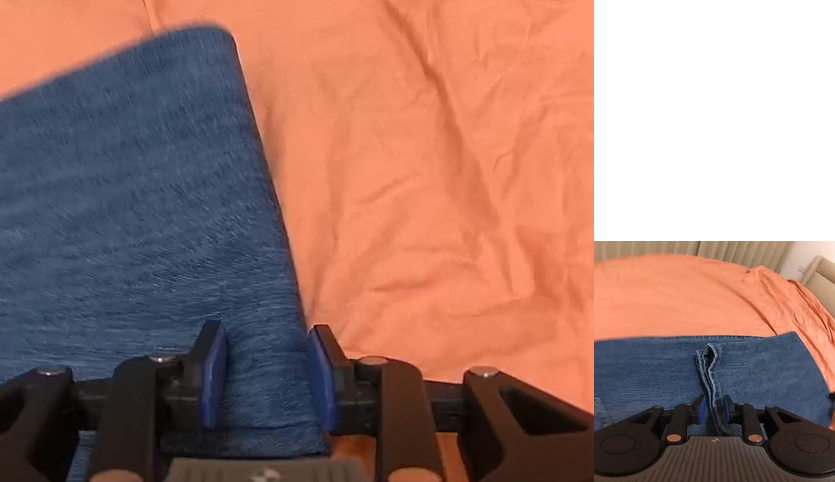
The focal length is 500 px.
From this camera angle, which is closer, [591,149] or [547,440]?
[547,440]

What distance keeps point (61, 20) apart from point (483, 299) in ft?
1.24

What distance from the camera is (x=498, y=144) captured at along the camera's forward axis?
0.25 metres

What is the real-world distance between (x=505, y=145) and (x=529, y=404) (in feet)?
0.65

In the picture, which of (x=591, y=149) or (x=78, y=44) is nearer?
(x=591, y=149)

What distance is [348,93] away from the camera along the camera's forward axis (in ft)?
0.94

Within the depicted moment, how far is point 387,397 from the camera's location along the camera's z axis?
0.09 metres

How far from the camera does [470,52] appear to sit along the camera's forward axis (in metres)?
0.30

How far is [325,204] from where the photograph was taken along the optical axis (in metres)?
0.24

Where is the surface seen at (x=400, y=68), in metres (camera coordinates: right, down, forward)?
(0.065, -0.105, 0.296)

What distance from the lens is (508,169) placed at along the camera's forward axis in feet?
0.78

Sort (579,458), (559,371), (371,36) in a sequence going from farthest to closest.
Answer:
(371,36) > (559,371) > (579,458)

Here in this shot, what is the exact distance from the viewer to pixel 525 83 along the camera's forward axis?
27.7 cm

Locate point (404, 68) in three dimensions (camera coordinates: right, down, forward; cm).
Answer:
(6.7, -10.5, 29.6)

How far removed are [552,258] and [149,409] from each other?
7.49 inches

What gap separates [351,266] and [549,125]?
0.473 feet

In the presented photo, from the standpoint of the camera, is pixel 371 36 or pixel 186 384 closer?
pixel 186 384

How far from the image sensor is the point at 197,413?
0.09 m

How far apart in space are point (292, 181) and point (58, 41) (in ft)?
0.78

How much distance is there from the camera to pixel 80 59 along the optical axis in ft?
1.06

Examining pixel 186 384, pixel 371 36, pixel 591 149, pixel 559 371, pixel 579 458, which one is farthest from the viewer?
pixel 371 36

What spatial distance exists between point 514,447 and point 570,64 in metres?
0.30

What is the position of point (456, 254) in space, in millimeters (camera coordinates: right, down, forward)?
(70, 6, 217)
